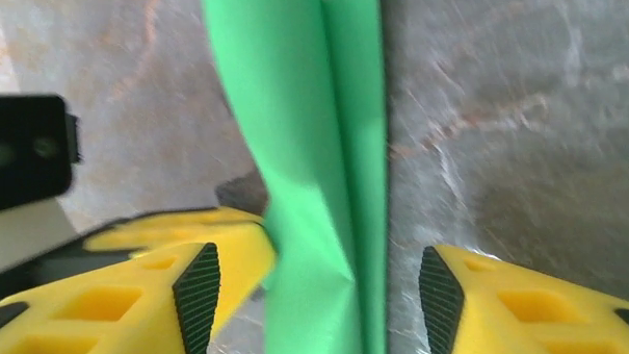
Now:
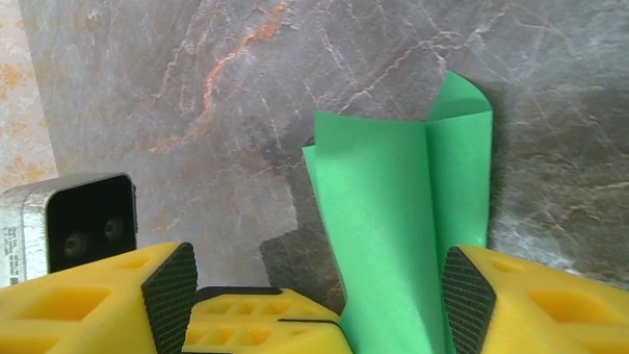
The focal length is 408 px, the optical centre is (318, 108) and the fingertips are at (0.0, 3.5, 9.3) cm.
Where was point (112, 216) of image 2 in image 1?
[43, 135]
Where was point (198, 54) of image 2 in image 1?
out of view
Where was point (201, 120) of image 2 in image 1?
[146, 54]
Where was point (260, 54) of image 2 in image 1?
out of view
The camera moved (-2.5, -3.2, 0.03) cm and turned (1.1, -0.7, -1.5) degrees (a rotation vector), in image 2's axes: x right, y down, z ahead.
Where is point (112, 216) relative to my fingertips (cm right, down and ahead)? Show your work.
Same point in image 1: (43, 135)
Lens distortion: small
Corrected for the turn = (43, 135) rotated by (-1.1, 0.7, 1.5) degrees = (49, 136)
Shift in y = 136 − 216 = -80 px
Pixels from centre = 136 − 108 = 28 px
Depth = (focal length × move down − pixels from centre × move ahead) ÷ shift = (408 × (-3.2) − 28 × 0.03) ÷ (-80) = (-1305.6 − 0.84) ÷ (-80) = -1306.44 ÷ (-80) = 16.3 cm
Right of the camera = (x − centre x) × depth ÷ focal length = (112 − 318) × 16.3 ÷ 408 = -8.2 cm
Down from the camera = (y − centre y) × depth ÷ focal length = (216 − 108) × 16.3 ÷ 408 = 4.3 cm
Offset = (right, down, depth) − fingertips = (-8.2, 4.3, 16.3) − (0.0, 3.5, 9.3) = (-8.2, 0.8, 7.0) cm
Between the fingers? no
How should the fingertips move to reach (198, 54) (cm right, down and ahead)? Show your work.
Same point in image 1: out of view, so can't triangulate
Depth ≈ 20.0 cm
Right of the camera = (x − centre x) × depth ÷ focal length = (198 − 318) × 20.0 ÷ 408 = -5.9 cm
Down from the camera = (y − centre y) × depth ÷ focal length = (54 − 108) × 20.0 ÷ 408 = -2.6 cm
Offset = (right, down, depth) − fingertips = (-5.9, -2.6, 20.0) − (0.0, 3.5, 9.3) = (-5.9, -6.1, 10.7) cm
Between the fingers? no
